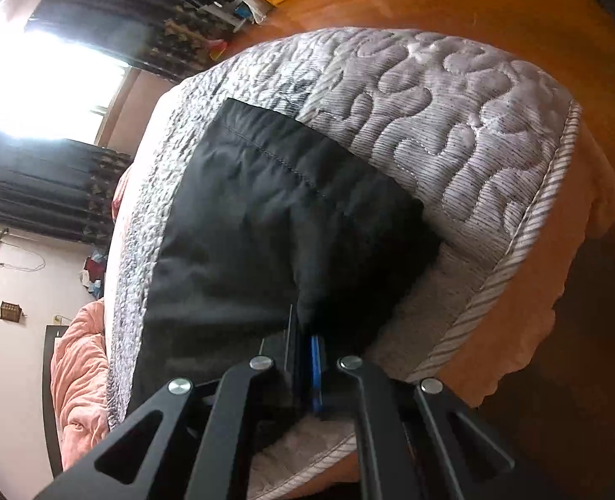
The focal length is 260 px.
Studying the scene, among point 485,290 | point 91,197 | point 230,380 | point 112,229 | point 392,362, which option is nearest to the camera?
point 230,380

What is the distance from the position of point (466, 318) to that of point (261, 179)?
13.1 cm

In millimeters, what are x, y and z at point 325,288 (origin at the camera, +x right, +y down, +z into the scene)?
(7, 16, 109)

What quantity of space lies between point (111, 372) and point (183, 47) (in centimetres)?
321.8

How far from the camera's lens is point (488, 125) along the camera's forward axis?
0.091m

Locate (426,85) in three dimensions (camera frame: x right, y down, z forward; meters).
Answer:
(0.066, -0.091, 0.111)

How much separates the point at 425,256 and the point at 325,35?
0.207 m

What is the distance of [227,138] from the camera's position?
18.5cm

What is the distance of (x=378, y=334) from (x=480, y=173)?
9.1cm

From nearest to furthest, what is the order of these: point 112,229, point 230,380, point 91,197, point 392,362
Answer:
point 230,380
point 392,362
point 91,197
point 112,229

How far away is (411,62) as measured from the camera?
0.116m

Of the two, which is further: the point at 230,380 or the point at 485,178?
the point at 485,178

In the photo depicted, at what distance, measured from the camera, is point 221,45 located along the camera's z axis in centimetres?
216.6

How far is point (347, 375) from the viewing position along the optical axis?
0.239ft

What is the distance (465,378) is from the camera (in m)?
0.091

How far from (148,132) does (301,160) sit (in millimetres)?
1076

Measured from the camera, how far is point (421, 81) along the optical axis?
0.370ft

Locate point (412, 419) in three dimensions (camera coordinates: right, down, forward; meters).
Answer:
(0.032, 0.051, 0.061)

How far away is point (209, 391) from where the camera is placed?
71 mm

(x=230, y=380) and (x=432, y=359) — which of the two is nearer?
(x=230, y=380)

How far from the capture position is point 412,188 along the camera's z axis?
0.387 ft

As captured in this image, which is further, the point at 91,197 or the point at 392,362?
the point at 91,197

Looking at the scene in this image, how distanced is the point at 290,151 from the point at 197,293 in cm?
11.1
